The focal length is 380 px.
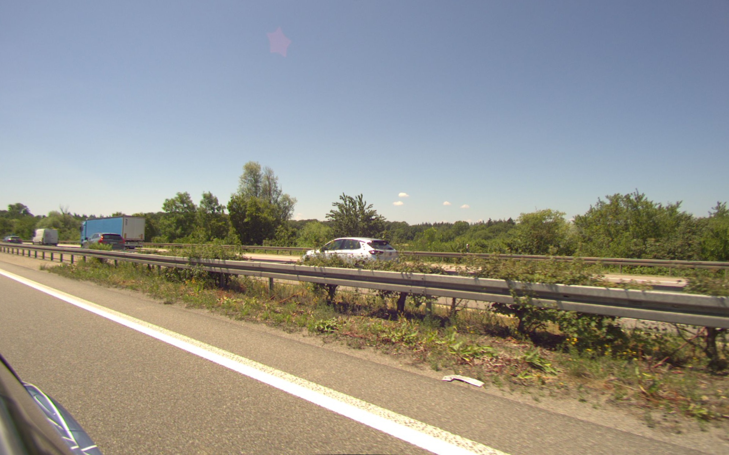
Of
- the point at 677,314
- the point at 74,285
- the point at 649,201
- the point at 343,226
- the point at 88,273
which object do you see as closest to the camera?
the point at 677,314

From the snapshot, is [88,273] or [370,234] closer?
[88,273]

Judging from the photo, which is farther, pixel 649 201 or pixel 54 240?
pixel 54 240

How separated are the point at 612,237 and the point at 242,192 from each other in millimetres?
43104

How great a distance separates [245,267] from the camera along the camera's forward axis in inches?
328

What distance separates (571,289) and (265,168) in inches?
1989

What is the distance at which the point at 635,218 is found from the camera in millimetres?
22486

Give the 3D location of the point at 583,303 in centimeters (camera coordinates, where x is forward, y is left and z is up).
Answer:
(427, -253, -85)

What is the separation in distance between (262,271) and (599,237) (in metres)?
23.9

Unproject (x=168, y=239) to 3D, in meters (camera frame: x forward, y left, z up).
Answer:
(64.05, 32.19, -2.21)

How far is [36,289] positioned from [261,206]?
38758mm

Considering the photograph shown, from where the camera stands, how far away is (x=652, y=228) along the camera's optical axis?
22.5 m

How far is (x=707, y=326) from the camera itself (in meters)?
3.71

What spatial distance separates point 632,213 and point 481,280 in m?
23.5

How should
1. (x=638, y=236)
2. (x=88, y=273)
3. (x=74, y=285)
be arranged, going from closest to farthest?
(x=74, y=285) < (x=88, y=273) < (x=638, y=236)

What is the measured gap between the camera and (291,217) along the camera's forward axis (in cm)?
5443

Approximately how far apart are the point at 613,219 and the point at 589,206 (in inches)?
84.2

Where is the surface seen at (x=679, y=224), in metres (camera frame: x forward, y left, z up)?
(21.79, -18.46, 0.08)

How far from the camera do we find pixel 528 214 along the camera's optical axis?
27318 mm

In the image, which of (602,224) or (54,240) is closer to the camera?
(602,224)

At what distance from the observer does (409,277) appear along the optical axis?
5.71m

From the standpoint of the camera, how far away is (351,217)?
42752 mm

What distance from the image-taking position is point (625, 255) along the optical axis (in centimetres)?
2181
